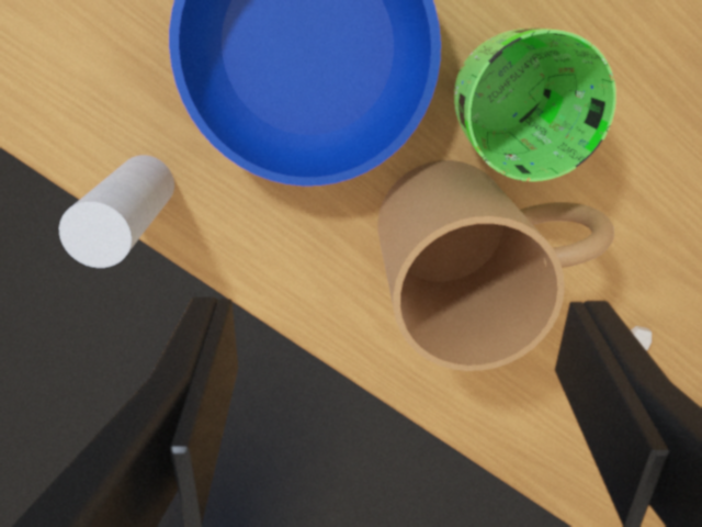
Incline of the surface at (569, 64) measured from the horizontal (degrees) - 82°
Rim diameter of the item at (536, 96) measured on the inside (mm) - 61 millimetres
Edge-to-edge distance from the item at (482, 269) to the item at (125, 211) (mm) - 115 millimetres
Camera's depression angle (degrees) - 67°
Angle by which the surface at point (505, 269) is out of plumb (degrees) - 0°
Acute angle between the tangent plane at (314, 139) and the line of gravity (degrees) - 50°
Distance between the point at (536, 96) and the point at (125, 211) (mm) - 214 millimetres
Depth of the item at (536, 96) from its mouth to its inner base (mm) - 67 millimetres
